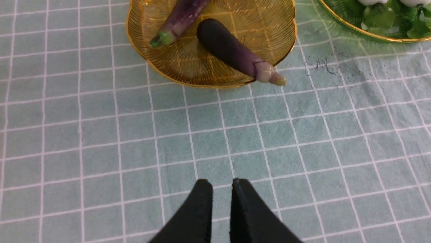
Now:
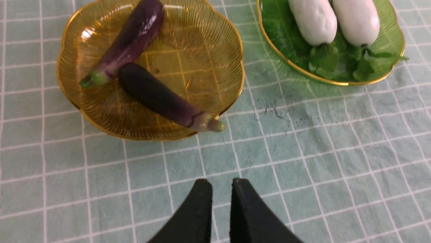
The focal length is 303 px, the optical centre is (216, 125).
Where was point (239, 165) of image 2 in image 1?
[290, 114]
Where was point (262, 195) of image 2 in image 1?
[312, 142]
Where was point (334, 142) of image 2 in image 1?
[386, 96]
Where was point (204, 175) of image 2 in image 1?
[257, 123]
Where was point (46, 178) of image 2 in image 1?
[119, 118]
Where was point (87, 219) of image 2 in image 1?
[154, 154]
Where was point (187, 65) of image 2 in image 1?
[239, 25]
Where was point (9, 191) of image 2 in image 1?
[88, 128]
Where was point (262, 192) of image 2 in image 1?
[312, 139]
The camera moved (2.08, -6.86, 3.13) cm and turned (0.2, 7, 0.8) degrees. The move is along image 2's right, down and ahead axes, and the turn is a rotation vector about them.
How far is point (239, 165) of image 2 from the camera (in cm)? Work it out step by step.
In image 1: (290, 114)
Lens distortion: small
Corrected for the turn = (290, 114) rotated by (-0.2, -7, -0.8) degrees = (252, 115)
Parallax in y = 115 - 165 = -50 px
Pixels from centre = 115 - 125 = -10 px
Depth = (focal length · move down - pixels from centre · move ahead) / parallax = (303 · (-6.86) - (-10) · 3.13) / (-50) = (-2078.58 - (-31.3)) / (-50) = -2047.28 / (-50) = 40.9 cm
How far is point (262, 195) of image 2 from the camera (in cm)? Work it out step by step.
In image 1: (312, 142)
Lens distortion: small
Corrected for the turn = (312, 142) rotated by (-0.2, -7, -0.8) degrees = (273, 141)
Parallax in y = 141 - 195 = -54 px
Pixels from centre = 141 - 125 = 16 px
Depth = (focal length · move down - pixels from centre · move ahead) / parallax = (303 · (-6.86) - 16 · 3.13) / (-54) = (-2078.58 - 50.08) / (-54) = -2128.66 / (-54) = 39.4 cm
